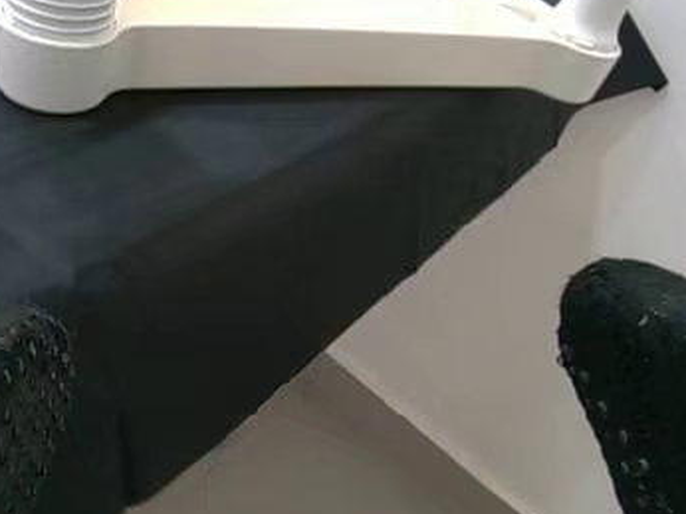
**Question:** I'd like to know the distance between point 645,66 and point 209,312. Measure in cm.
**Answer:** 54.9 cm

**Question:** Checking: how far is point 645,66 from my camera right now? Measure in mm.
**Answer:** 734 mm

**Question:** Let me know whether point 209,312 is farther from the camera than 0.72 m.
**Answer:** nope

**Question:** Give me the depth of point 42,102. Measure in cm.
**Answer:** 34.0 cm

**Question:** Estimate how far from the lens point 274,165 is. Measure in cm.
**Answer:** 36.9 cm

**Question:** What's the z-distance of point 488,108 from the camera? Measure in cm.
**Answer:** 50.8 cm

